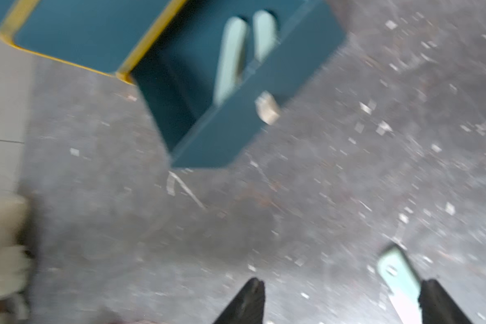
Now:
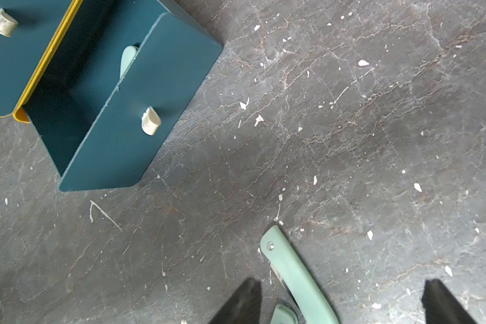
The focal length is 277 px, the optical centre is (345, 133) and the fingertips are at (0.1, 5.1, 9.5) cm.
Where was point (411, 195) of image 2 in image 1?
out of view
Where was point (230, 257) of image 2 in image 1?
[334, 268]
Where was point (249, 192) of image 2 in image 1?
[365, 205]
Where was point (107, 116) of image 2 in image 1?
[233, 99]
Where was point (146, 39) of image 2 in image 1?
[290, 23]
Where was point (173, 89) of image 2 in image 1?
[294, 78]
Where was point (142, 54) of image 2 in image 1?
[286, 40]
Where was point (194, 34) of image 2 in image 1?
[332, 23]
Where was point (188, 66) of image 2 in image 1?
[313, 55]
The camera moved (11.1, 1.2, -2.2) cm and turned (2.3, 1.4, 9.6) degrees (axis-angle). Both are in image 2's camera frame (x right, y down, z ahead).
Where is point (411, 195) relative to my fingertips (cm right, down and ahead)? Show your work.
In image 1: out of view, so can't triangulate
Estimated depth ≈ 20.8 cm
Right of the camera ≈ 5.0 cm
Down from the camera ≈ 4.4 cm
From the fingertips = (right, down, depth) − fingertips = (5.0, 4.4, 20.8) − (0.1, 5.1, 9.5) = (4.9, -0.7, 11.3) cm
Is that point where the fingertips would close? no
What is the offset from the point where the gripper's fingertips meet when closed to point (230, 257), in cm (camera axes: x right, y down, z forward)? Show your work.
In image 1: (334, 268)
Lens distortion: small
With the camera's turn undone = (334, 268) rotated by (-2.3, -1.4, -9.6) degrees = (351, 283)
Shift in x = 351 − 230 = 121 px
Pixels from centre = 351 − 345 = 6 px
Depth = (focal length × move right − pixels from centre × move ahead) ÷ shift = (277 × 11.1 − 6 × (-2.2)) ÷ 121 = (3074.7 − (-13.2)) ÷ 121 = 3087.9 ÷ 121 = 25.5 cm
Right of the camera ≈ -10.6 cm
Down from the camera ≈ 10.7 cm
From the fingertips = (right, down, depth) − fingertips = (-10.6, 10.7, 25.5) − (0.1, 5.1, 9.5) = (-10.7, 5.6, 16.0) cm
Is that point where the fingertips would close? no
